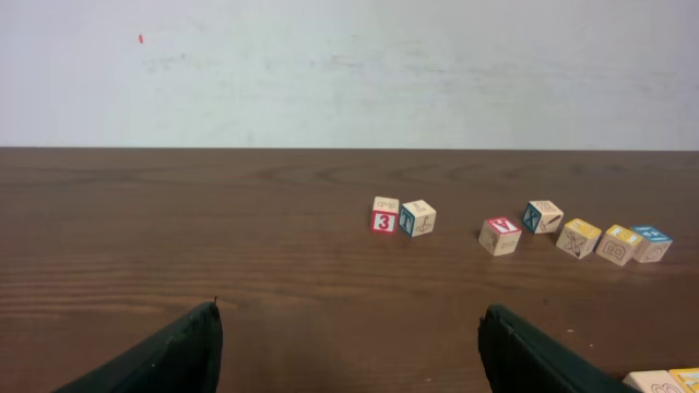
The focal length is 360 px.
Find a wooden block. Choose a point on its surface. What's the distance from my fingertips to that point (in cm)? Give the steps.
Where the fingertips would meet: at (348, 322), depth: about 9.5 cm
Wooden block: at (619, 241), depth: about 38.6 cm
Ahead = object depth - fingertip depth = 38.6 - 9.5 = 29.1 cm
Right of the fingertips: about 29.6 cm
Down from the fingertips: about 1.5 cm
Total distance = sqrt(ahead^2 + right^2 + down^2) = sqrt(29.1^2 + 29.6^2 + 1.5^2) = 41.5 cm
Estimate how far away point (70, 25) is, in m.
0.477
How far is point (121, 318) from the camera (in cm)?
29.0
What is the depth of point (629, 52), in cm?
60.2
